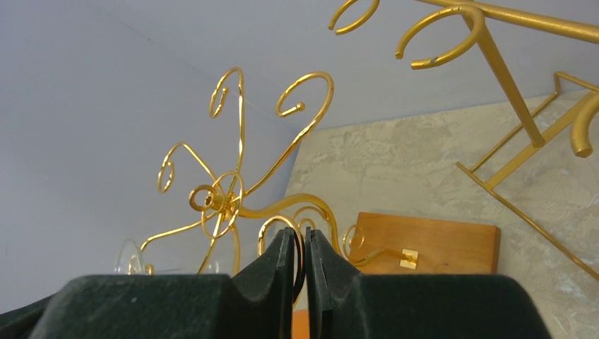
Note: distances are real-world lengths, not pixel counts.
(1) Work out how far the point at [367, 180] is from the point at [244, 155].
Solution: 0.292 m.
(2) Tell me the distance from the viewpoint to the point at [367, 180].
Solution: 0.571 m.
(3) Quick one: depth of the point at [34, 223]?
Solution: 0.468 m.
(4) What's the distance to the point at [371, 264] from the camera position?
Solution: 0.475 m.
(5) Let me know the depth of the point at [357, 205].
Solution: 0.566 m.
